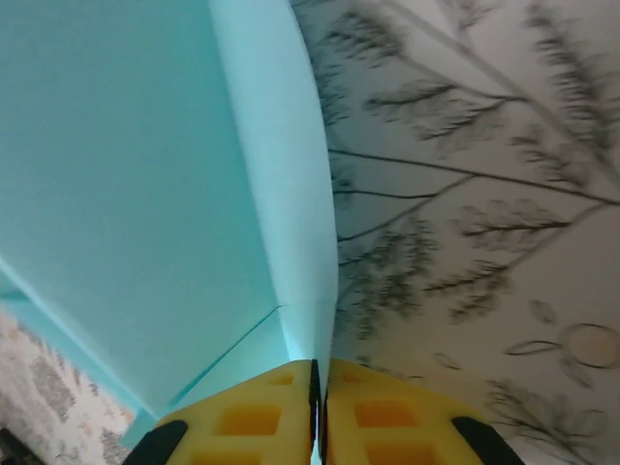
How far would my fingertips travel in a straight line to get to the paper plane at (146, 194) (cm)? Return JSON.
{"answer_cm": 5.9}
